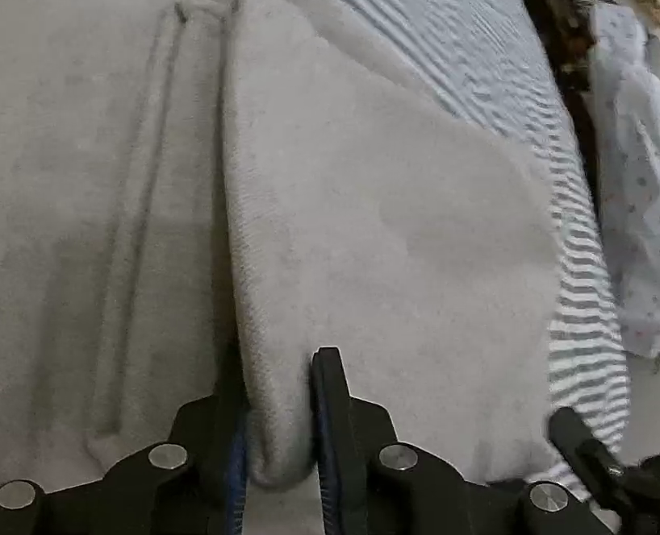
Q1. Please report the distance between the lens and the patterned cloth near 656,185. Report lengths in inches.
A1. Depth: 51.4 in.

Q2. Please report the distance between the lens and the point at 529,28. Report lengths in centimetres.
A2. Its depth is about 81.7 cm.

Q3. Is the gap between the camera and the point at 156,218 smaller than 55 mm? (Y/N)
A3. N.

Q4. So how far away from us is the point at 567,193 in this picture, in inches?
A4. Roughly 22.5 in.

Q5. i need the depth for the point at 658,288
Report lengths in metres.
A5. 1.262 m from the camera.

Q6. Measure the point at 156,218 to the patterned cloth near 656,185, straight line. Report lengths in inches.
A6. Somewhere around 63.8 in.

